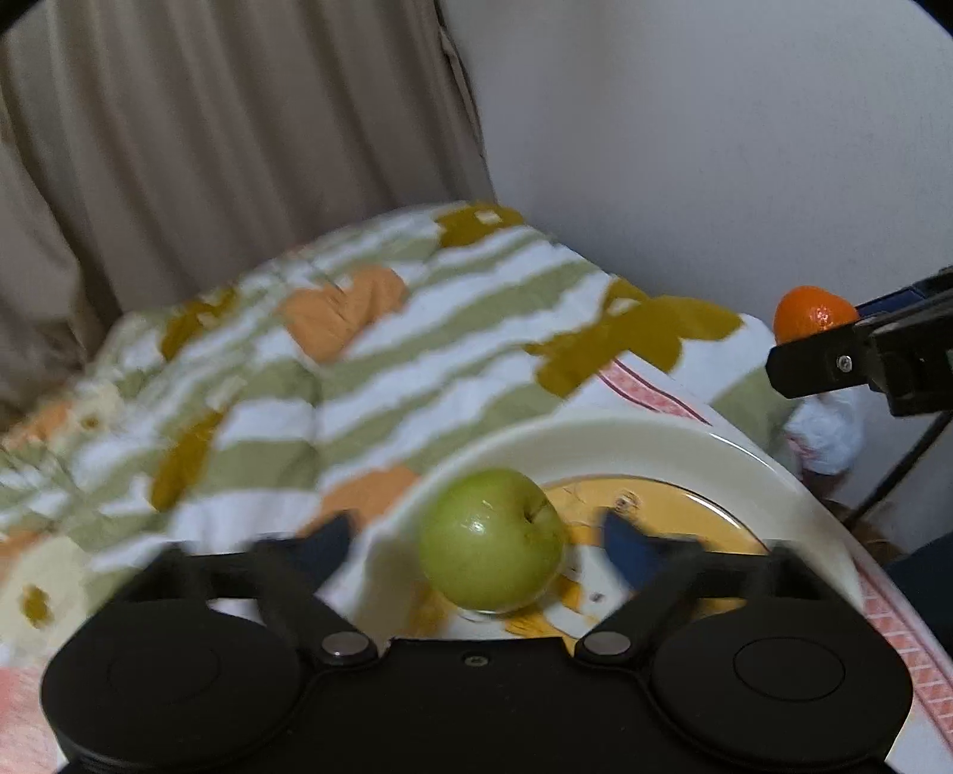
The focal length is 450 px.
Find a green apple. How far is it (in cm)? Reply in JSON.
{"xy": [491, 533], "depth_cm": 14.5}
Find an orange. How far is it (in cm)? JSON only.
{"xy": [809, 310], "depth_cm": 12.0}
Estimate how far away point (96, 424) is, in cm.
65.3
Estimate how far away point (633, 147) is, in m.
0.643
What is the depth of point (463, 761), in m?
0.040
